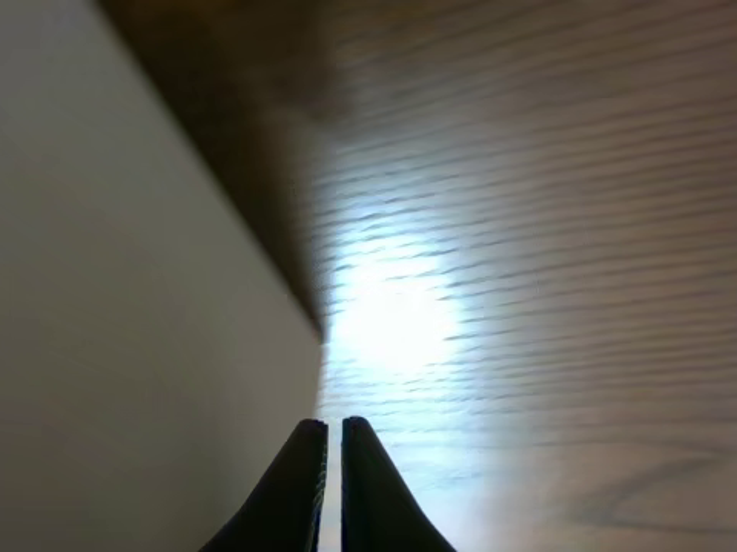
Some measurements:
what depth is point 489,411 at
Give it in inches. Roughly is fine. Point 489,411 sits about 7 in away.
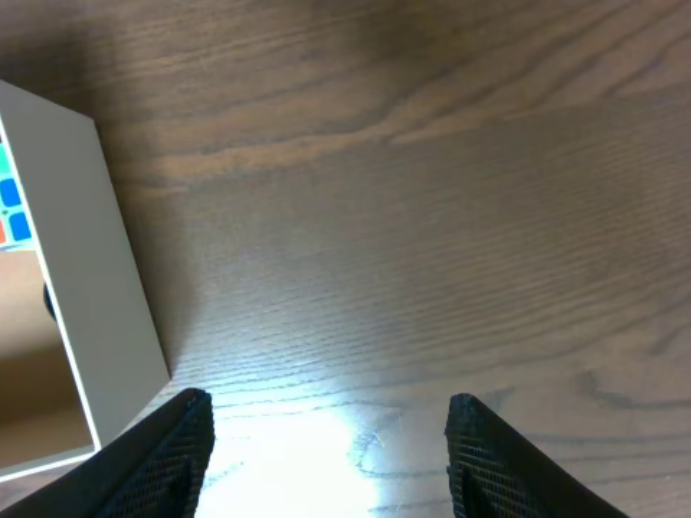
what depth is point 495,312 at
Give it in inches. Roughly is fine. Point 495,312 sits about 13 in away.
